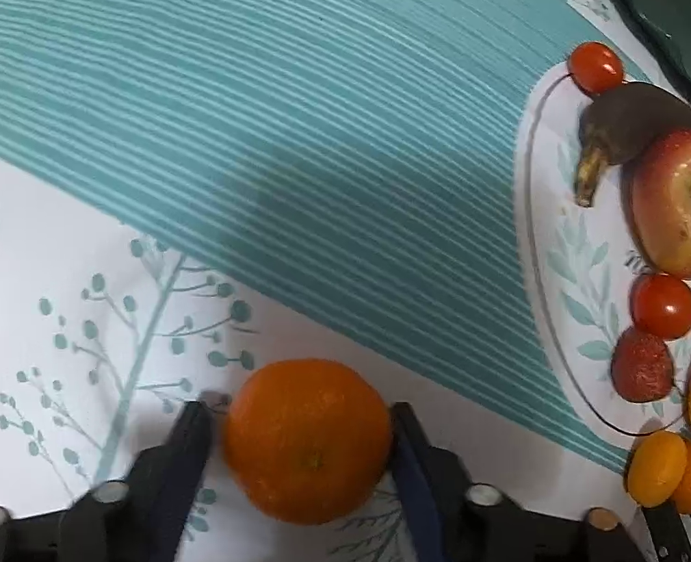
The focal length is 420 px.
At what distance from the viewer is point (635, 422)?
0.164m

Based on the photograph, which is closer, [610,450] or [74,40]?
[74,40]

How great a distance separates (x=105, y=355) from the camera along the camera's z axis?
0.376 feet

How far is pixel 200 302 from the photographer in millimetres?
124

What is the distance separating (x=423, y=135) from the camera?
14.8cm

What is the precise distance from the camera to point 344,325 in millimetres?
134

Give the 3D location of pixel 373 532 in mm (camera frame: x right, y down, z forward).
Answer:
(12, 88, 129)

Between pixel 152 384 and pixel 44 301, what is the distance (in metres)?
0.046

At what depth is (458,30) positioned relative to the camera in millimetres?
160

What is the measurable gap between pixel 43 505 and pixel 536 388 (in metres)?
0.188

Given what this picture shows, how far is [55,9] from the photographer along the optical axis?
0.119 metres

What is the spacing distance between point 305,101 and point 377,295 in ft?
0.236

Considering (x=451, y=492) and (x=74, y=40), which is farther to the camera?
(x=74, y=40)

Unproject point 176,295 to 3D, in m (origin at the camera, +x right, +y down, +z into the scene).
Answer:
(-0.052, 0.004, 0.122)

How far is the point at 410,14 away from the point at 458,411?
0.527ft

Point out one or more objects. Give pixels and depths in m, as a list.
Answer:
- lone orange (308,446): 0.095 m

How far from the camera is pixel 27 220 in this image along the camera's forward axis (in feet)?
0.367

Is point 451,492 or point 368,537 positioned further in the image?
point 368,537
